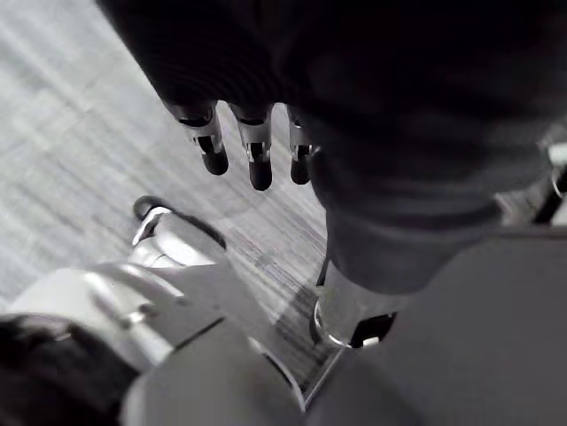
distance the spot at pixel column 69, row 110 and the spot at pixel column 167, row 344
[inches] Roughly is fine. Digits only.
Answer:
22
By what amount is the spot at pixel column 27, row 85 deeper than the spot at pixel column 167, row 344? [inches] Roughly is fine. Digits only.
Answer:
13
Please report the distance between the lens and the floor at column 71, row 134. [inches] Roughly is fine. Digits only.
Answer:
19
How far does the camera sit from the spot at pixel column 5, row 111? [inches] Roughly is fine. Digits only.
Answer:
18
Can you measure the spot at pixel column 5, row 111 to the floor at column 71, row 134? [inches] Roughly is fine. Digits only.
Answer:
4
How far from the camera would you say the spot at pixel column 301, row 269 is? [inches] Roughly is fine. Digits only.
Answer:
25
